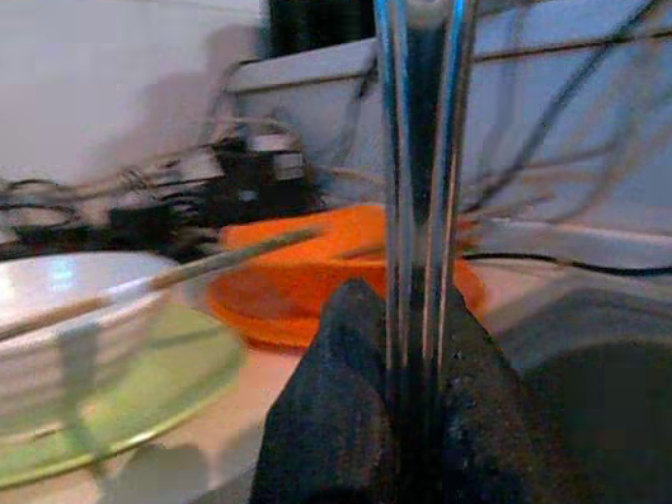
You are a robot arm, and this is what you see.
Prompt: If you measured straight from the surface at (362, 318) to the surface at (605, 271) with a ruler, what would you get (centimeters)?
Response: 42.1 cm

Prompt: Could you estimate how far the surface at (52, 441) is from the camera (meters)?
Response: 0.226 m

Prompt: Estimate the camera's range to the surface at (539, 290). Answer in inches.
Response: 16.1 in

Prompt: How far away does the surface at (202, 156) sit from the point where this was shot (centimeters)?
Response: 69.6 cm

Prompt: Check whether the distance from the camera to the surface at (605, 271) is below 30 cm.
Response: No

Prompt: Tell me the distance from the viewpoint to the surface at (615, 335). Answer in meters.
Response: 0.333 m

